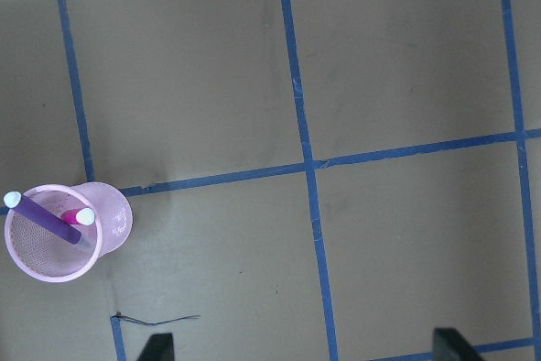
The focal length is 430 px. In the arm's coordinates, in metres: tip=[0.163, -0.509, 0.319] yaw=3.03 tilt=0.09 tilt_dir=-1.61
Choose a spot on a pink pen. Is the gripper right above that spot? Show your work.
Pink pen: pixel (79, 216)
Going straight down, the gripper lands at: (283, 232)
Gap right in the picture ≈ -0.178 m
Gap up in the picture ≈ 0.033 m
Picture right, in the arm's axes = (cos(yaw), sin(yaw)) = (cos(3.03), sin(3.03)) = (-0.994, 0.111)
Picture up, in the arm's axes = (-sin(yaw), cos(yaw)) = (-0.111, -0.994)
Move = gap right × picture right + gap up × picture up = -0.178 × (-0.994, 0.111) + 0.033 × (-0.111, -0.994) = (0.173, -0.053) m
Goal = tip + move = (0.163, -0.509) + (0.173, -0.053) = (0.336, -0.562) m
Length of the move = √(0.173² + (-0.053)²) = 0.181 m
Lined up (within 0.02 m)? 0.181 ≥ 0.02, so no
